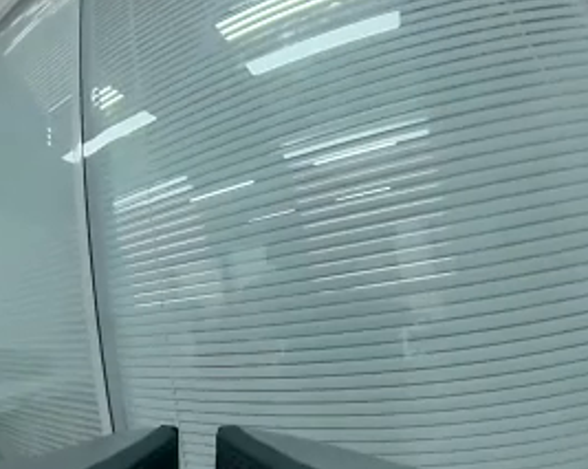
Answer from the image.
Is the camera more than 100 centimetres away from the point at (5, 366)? no
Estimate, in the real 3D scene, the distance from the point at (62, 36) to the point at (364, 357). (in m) about 0.910 metres
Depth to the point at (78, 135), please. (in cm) about 55.9 centimetres
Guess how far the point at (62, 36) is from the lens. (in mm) about 604 millimetres
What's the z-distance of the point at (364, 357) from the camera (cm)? about 40.4 centimetres
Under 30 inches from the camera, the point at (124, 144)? yes
